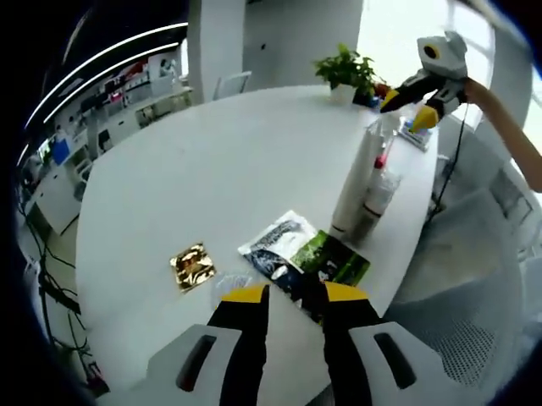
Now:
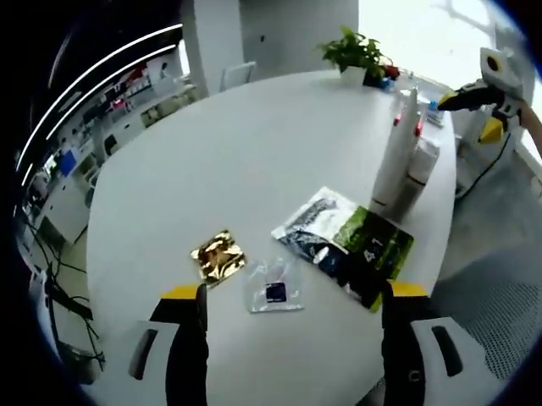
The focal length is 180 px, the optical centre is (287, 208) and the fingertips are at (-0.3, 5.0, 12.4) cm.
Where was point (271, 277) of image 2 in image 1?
[235, 286]
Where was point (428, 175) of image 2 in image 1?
[385, 206]
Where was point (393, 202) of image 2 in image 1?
[351, 229]
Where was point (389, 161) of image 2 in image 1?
[347, 191]
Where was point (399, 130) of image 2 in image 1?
[357, 163]
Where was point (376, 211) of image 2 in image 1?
[336, 236]
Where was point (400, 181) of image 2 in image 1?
[357, 211]
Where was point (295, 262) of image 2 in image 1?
[256, 276]
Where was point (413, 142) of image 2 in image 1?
[372, 174]
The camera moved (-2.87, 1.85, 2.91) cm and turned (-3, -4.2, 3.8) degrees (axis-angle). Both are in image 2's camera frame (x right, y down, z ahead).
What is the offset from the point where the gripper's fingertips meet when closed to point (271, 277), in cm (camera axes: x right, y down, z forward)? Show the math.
Same point in image 1: (235, 286)
Lens distortion: too large to triangulate
Depth by eye ≈ 19.3 cm
Right of the camera ≈ -1.9 cm
Down from the camera ≈ 7.8 cm
From the fingertips = (right, down, depth) - fingertips = (-1.9, 7.8, 19.3) - (-0.3, 5.0, 12.4) = (-1.6, 2.8, 6.9) cm
Between the fingers? no
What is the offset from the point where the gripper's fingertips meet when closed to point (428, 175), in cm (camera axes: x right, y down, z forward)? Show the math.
Same point in image 1: (385, 206)
Lens distortion: too large to triangulate
Depth by eye ≈ 15.4 cm
Right of the camera ≈ 15.9 cm
Down from the camera ≈ -3.7 cm
From the fingertips = (right, down, depth) - fingertips = (15.9, -3.7, 15.4) - (-0.3, 5.0, 12.4) = (16.2, -8.7, 3.0) cm
Between the fingers? no
